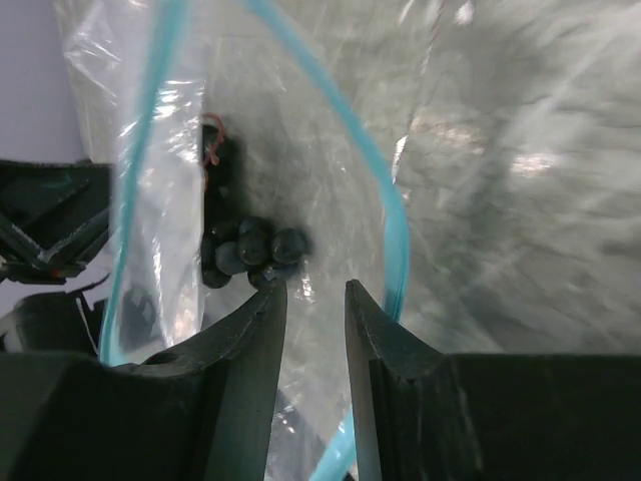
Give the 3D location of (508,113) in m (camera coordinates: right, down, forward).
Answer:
(0.052, -0.036, 0.113)

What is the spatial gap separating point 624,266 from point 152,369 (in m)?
0.115

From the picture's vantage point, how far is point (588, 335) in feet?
0.376

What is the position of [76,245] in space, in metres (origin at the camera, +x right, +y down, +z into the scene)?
(-0.150, 0.004, 0.233)

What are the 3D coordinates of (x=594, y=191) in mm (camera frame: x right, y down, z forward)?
(70, -12, 103)

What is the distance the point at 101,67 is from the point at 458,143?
0.387 m

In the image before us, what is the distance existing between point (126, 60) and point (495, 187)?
32.3cm

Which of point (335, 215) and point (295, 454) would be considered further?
point (295, 454)

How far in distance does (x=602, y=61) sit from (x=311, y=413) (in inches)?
9.65

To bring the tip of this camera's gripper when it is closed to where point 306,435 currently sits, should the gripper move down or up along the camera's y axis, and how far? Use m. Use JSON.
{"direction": "down", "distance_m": 0.123}

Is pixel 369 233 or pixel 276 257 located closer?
pixel 369 233

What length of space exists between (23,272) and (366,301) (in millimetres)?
208

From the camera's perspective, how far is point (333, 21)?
0.151 m

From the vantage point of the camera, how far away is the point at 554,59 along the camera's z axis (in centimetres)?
10.1

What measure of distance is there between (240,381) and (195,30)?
22.0 centimetres

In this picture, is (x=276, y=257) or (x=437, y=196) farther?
(x=276, y=257)

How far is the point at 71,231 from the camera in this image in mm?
234

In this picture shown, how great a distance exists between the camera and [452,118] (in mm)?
127

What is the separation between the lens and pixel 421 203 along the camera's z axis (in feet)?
0.478

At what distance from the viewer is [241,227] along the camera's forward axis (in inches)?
8.32

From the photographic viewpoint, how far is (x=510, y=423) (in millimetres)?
30

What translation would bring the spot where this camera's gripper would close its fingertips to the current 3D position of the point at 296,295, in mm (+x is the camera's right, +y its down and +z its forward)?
(-13, 15, 82)

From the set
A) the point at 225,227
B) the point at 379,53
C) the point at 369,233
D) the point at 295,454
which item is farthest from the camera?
the point at 295,454

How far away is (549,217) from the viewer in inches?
4.46

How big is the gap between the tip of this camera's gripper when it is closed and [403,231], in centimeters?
4.1

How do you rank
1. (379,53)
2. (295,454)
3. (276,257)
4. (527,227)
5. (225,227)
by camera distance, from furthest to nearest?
(295,454), (225,227), (276,257), (379,53), (527,227)

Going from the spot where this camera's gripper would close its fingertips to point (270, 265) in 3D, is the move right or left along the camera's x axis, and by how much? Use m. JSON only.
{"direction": "left", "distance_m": 0.025}
